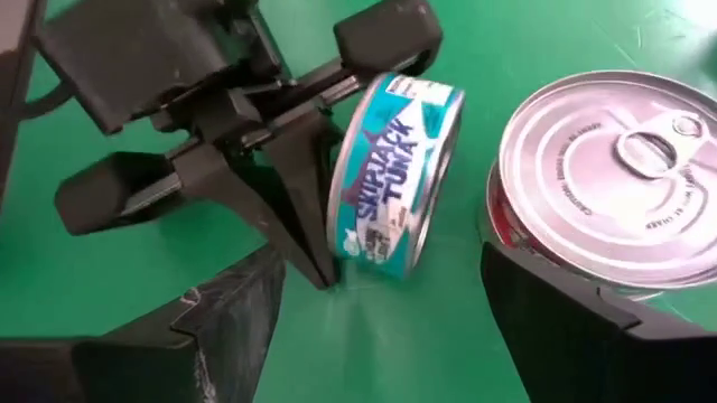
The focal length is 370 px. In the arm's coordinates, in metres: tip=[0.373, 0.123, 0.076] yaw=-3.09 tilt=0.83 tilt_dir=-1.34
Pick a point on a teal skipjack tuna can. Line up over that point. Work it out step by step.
Teal skipjack tuna can: at (391, 184)
Spot straight below the gripper: (410, 307)
Gap right in the image: about 0.000 m
Gap up in the image: about 0.028 m
Image right, in the arm's axes = (cos(yaw), sin(yaw)) = (cos(-3.09), sin(-3.09)) = (-0.999, -0.052)
Image up, in the arm's axes = (-sin(yaw), cos(yaw)) = (0.052, -0.999)
Move = gap right * image right + gap up * image up = 0.000 * (-0.999, -0.052) + 0.028 * (0.052, -0.999) = (0.001, -0.028) m
Goal = tip + move = (0.373, 0.123) + (0.001, -0.028) = (0.374, 0.095) m
Distance to move = sqrt(0.001^2 + (-0.028)^2) = 0.028 m
Lined up to begin with (within 0.02 m)? 0.028 >= 0.02, so no
